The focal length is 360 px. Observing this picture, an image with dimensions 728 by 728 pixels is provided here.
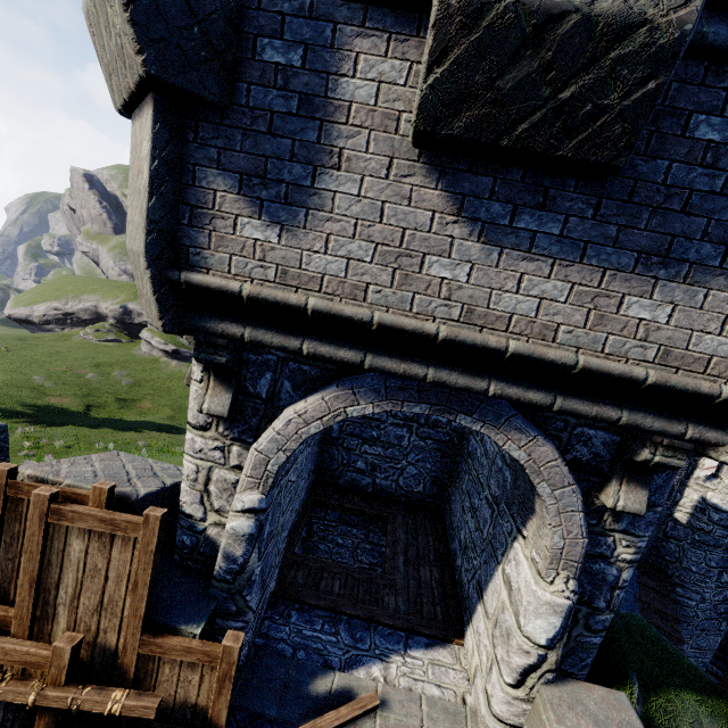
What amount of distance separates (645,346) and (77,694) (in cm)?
550

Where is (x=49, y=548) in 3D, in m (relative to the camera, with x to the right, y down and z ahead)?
(-2.93, 1.72, 3.39)

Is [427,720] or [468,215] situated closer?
[468,215]

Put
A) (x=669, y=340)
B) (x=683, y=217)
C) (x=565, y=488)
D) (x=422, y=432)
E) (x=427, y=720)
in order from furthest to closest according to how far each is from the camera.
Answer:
1. (x=422, y=432)
2. (x=427, y=720)
3. (x=565, y=488)
4. (x=669, y=340)
5. (x=683, y=217)

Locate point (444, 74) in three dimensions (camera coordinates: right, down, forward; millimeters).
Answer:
(477, -1721, 2164)

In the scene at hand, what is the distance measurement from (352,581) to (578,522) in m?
3.84

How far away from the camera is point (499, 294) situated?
9.08ft

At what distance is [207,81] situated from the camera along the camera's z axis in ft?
8.32

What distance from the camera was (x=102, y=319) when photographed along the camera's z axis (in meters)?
57.7

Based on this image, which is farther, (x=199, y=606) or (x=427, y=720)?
(x=427, y=720)

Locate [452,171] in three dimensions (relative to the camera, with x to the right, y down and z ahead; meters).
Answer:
(0.63, -1.39, 2.62)

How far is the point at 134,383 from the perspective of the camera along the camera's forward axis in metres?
43.5

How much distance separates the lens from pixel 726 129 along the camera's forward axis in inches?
94.4

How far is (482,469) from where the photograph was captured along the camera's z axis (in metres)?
6.12

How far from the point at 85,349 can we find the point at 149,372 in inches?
384

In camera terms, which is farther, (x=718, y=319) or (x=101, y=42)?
(x=101, y=42)

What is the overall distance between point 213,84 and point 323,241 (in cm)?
129

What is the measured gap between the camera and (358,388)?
129 inches

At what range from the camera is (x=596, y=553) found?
3686mm

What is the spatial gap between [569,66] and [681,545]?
18345 millimetres

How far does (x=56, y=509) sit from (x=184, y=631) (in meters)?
1.68

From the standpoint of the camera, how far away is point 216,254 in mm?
2922

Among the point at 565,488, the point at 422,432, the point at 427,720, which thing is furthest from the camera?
the point at 422,432
